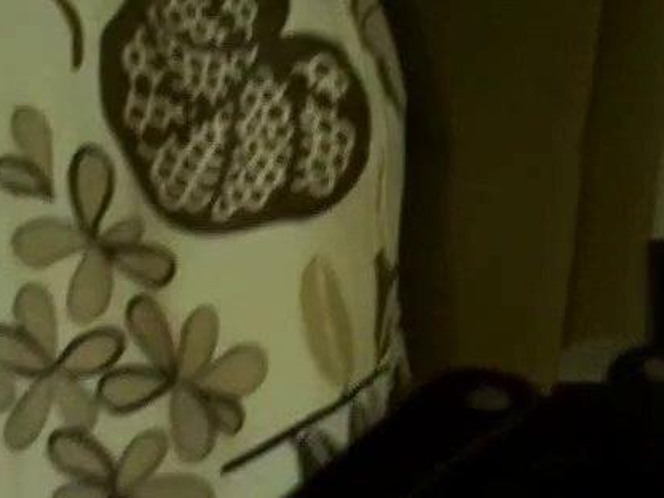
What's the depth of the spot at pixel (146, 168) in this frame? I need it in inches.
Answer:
17.4 in
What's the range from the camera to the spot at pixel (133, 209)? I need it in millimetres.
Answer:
439 mm
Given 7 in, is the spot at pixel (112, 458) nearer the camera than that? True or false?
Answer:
false
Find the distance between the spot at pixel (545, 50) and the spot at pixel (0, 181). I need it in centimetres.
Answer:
26.0 cm
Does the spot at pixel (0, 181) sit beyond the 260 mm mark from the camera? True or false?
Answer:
true
